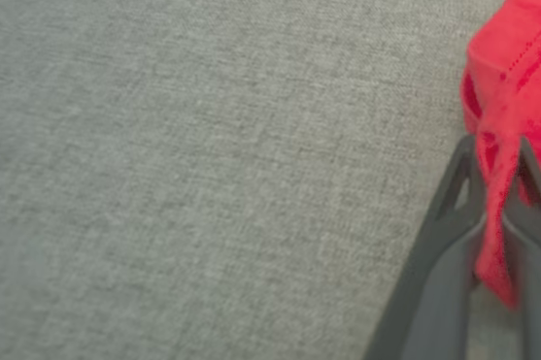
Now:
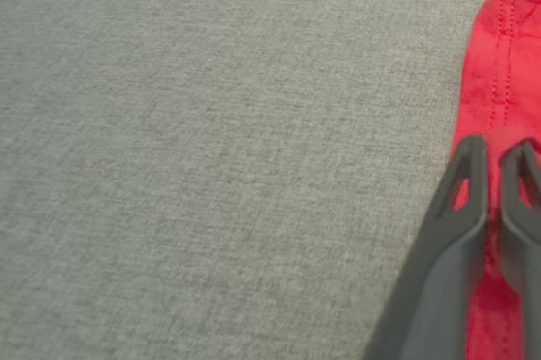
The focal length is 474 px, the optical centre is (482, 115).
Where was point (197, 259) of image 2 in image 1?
[323, 25]
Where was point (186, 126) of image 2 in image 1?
out of view
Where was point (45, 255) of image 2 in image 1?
[182, 15]
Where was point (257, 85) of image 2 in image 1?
out of view
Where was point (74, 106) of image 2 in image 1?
out of view
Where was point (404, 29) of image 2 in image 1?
out of view
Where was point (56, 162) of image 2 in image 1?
out of view
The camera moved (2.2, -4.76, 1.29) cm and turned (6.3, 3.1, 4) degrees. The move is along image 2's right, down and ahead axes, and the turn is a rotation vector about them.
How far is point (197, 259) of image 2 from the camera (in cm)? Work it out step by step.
Same point in image 1: (323, 25)
Lens distortion: too large to triangulate
Estimated depth: about 12.7 cm
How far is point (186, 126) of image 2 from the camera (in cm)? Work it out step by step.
Same point in image 1: out of view, so can't triangulate
Estimated depth: about 16.0 cm
